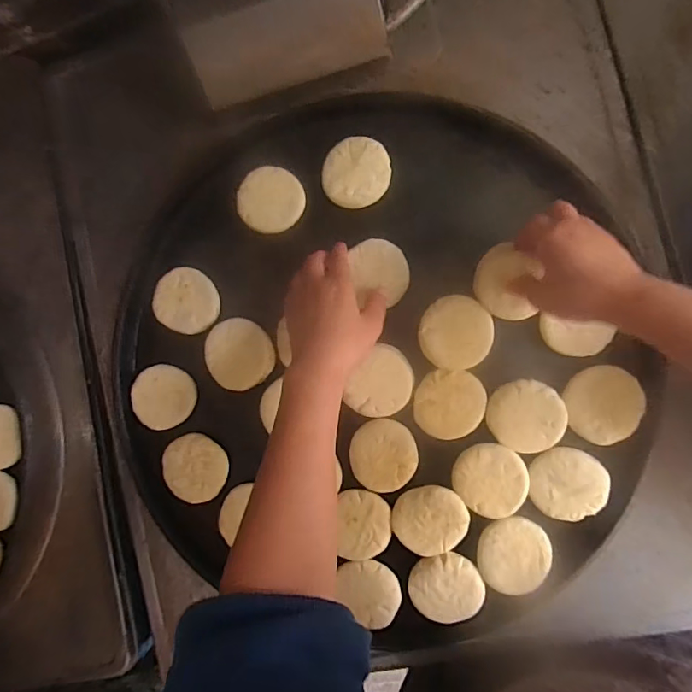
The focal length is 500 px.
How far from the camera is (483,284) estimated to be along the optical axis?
0.467 metres

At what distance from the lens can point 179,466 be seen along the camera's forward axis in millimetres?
522

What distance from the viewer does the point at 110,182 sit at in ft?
1.939

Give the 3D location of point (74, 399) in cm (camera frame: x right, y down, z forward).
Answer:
(-32.7, 6.4, 59.7)

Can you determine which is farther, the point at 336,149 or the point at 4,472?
the point at 4,472

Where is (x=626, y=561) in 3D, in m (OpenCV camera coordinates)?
(0.281, 0.216, 0.496)

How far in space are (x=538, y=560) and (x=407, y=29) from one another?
0.562 m

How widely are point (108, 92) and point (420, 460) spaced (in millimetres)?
544

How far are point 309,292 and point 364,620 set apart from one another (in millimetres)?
322

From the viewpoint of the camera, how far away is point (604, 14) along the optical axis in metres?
0.511

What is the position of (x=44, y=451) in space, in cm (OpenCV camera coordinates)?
(-34.8, 12.2, 57.2)

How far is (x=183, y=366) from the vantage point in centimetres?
52.9

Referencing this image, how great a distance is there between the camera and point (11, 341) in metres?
0.578

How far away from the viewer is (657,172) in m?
0.506

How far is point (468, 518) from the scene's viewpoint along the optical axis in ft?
1.578

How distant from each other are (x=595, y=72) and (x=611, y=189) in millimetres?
124

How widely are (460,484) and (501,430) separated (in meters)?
0.067

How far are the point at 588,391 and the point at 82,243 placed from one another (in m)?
0.587

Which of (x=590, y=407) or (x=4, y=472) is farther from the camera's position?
(x=4, y=472)

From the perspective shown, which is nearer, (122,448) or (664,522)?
(664,522)

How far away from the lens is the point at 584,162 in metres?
0.509
